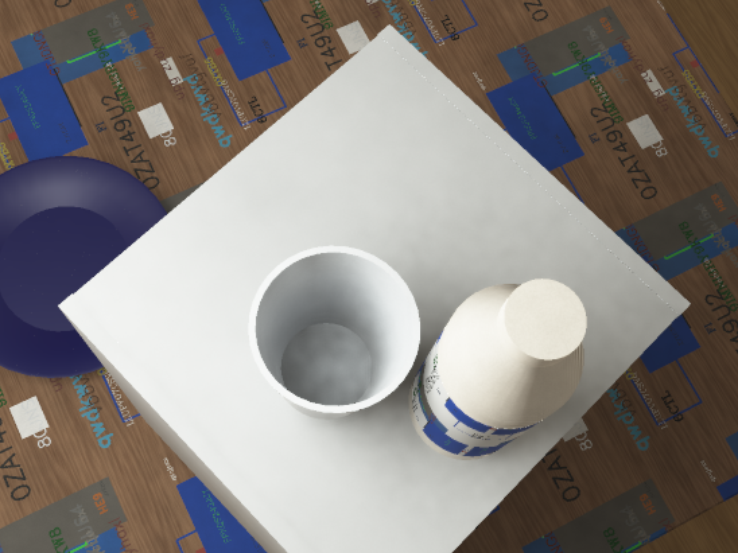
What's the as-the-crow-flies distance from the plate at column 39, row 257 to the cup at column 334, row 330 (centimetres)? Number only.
47.6
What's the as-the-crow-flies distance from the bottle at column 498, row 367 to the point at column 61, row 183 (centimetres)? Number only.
64.8
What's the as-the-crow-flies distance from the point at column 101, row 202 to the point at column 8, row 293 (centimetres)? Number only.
11.5
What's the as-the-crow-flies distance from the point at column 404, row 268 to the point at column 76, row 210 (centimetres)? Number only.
48.1
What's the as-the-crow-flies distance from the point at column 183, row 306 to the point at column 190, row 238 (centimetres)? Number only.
3.7
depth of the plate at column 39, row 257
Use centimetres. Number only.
93.3
